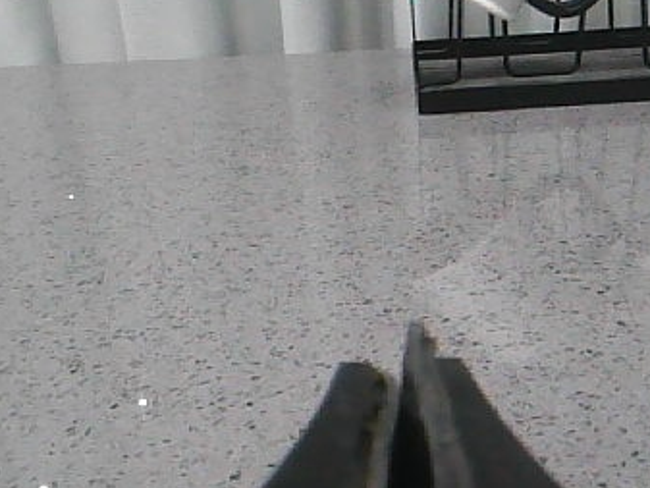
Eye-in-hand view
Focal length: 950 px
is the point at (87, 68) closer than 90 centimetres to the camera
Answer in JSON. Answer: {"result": true}
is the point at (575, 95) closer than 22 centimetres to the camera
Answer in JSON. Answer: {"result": false}
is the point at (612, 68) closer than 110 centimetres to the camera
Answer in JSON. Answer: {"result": true}
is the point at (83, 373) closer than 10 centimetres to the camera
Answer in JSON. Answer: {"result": false}
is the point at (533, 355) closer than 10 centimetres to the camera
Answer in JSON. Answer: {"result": false}
